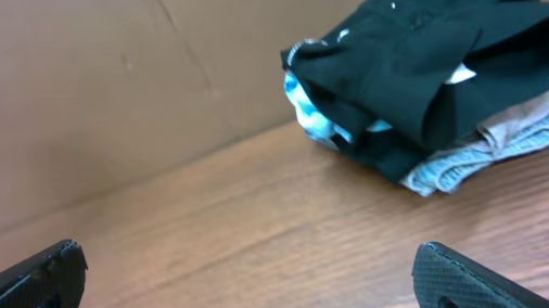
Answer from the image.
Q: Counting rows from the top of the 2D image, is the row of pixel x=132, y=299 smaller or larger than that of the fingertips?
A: larger
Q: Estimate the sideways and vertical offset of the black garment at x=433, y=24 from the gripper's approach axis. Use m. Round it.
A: 0.17 metres to the right / 0.03 metres up
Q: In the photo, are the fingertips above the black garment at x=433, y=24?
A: no
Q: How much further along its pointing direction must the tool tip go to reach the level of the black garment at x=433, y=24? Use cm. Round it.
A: 27 centimetres
